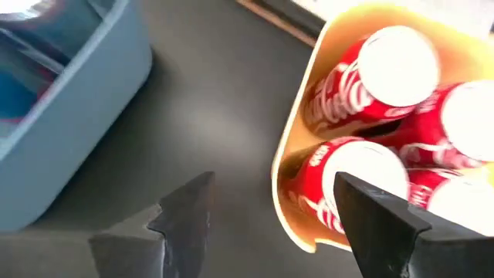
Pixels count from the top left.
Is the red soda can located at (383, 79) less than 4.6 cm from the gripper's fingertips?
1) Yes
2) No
2) No

